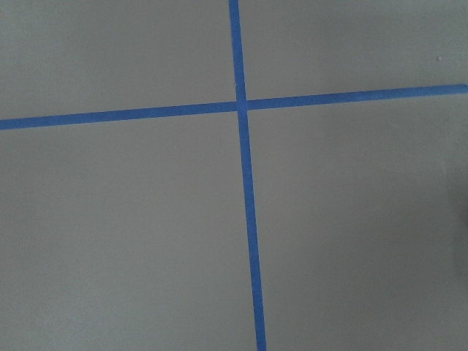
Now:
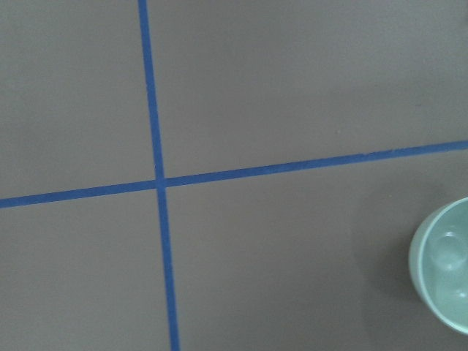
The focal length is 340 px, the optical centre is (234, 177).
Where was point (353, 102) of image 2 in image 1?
[459, 25]
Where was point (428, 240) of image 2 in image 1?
out of view
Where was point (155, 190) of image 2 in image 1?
[234, 113]
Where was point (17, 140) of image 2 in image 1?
[82, 49]
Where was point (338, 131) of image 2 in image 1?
[439, 57]
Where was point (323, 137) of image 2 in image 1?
[423, 62]
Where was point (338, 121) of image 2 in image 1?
[440, 45]
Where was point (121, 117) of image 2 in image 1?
[198, 28]
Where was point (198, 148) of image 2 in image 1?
[283, 69]
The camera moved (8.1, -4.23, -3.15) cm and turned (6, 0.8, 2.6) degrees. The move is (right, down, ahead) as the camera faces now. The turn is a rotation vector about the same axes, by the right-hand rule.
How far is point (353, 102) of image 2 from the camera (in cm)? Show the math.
In image 1: (459, 25)
Lens distortion: small
Without the rotation = (459, 25) rotated by (-6, -0.8, -2.6) degrees = (437, 58)
Disparity in x = 437 - 353 = 84 px
Pixels from centre = 437 - 234 = 203 px
Depth = (focal length * move right - pixels from centre * move ahead) / disparity = (340 * 8.1 - 203 * (-3.15)) / 84 = (2754 - (-639.45)) / 84 = 3393.45 / 84 = 40.4 cm
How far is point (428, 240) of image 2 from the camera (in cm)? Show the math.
In image 1: out of view, so can't triangulate
Estimated depth: about 38.3 cm
